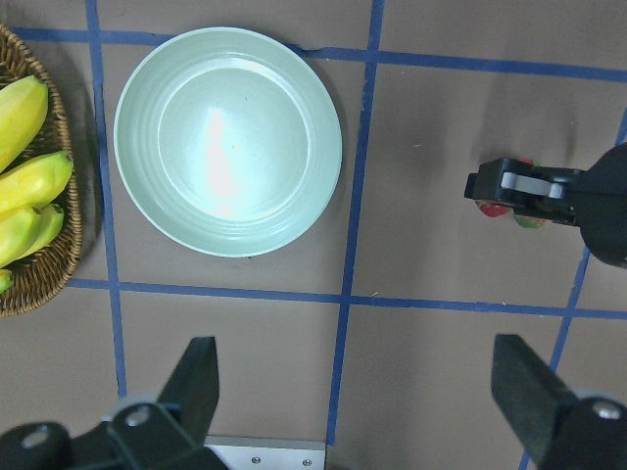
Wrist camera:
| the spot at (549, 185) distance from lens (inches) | 11.1 |
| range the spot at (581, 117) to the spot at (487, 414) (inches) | 13.3 |
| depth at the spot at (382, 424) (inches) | 20.9 |
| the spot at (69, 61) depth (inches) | 15.5 |
